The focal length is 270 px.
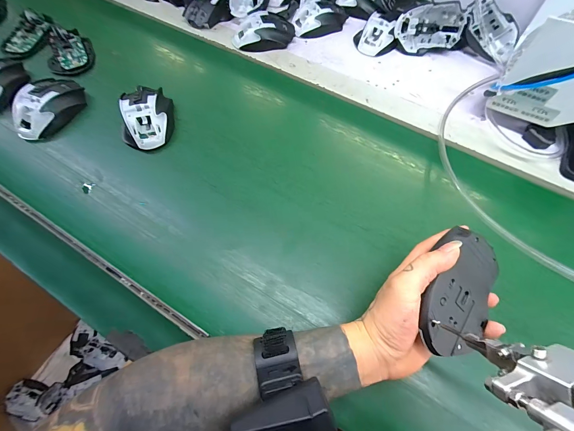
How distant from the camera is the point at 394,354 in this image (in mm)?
223

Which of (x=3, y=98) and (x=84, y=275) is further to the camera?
(x=3, y=98)

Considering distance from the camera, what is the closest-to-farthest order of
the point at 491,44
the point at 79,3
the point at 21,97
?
the point at 21,97
the point at 491,44
the point at 79,3

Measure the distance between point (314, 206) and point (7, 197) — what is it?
0.424 metres

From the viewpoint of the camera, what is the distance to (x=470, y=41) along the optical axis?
0.480 metres

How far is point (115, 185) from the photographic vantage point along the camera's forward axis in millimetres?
382

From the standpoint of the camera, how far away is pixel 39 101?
0.401 meters

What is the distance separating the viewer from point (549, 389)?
13.3 centimetres

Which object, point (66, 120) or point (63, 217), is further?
point (66, 120)

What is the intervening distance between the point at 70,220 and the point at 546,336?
0.599 m

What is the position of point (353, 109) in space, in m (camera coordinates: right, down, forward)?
(0.108, -0.173, 0.439)

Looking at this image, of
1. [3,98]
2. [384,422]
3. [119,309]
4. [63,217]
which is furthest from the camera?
[3,98]

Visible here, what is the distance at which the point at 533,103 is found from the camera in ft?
1.221

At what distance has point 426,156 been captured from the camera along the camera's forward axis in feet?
1.342

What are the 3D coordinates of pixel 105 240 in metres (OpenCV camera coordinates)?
(-0.232, 0.032, 0.343)

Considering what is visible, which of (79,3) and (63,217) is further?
(79,3)

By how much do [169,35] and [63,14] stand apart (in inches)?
10.06

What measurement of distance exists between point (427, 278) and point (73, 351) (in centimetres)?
93.7

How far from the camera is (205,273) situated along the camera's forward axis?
1.066 ft

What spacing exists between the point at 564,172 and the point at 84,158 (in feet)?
2.297

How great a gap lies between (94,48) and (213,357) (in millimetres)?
596

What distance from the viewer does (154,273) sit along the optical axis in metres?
0.329

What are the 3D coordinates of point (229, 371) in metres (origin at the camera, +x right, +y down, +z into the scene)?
(-0.046, 0.125, 0.217)
